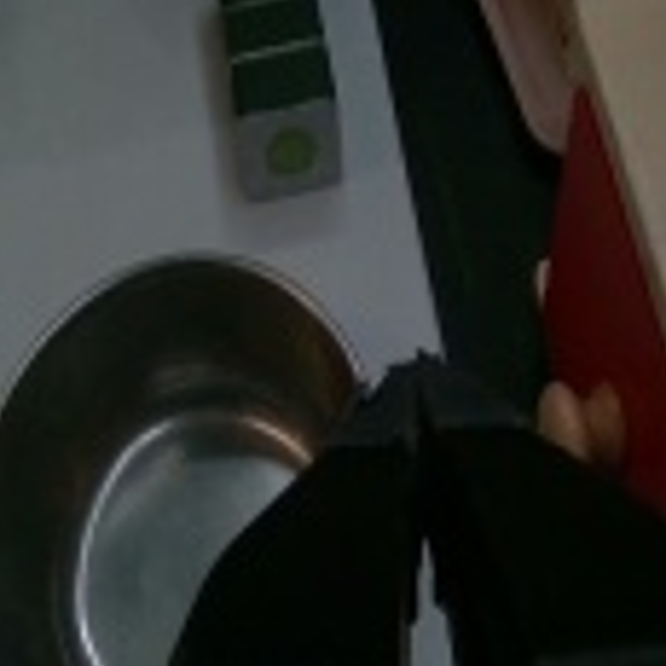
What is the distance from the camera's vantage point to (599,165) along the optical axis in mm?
227

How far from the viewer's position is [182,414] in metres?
0.30

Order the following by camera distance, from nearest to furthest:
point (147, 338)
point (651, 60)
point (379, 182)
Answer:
point (651, 60) < point (147, 338) < point (379, 182)

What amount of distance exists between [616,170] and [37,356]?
0.16 metres

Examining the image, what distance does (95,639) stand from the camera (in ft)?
0.89

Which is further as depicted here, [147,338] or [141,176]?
[141,176]

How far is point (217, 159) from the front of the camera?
0.34m

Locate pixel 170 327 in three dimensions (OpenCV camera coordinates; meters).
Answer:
(-0.050, -0.002, 0.286)

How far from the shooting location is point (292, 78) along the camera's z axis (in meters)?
0.31

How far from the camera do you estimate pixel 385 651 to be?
0.248 ft

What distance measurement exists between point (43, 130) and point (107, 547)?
13.7 centimetres

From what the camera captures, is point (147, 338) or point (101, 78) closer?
point (147, 338)

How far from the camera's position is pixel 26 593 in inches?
10.29

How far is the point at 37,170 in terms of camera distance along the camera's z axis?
0.35 metres

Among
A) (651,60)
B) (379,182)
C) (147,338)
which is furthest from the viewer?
(379,182)

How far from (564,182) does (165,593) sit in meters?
0.15

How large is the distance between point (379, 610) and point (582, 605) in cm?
1.8

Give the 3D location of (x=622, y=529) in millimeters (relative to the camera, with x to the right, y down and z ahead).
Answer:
(28, 14, 89)

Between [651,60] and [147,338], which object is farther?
[147,338]

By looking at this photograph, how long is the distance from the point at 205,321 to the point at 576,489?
20.1 centimetres

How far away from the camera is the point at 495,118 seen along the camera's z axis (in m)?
0.35

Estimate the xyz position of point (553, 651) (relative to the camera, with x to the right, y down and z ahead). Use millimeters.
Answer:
(18, 19, 74)

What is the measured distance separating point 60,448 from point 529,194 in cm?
17.4
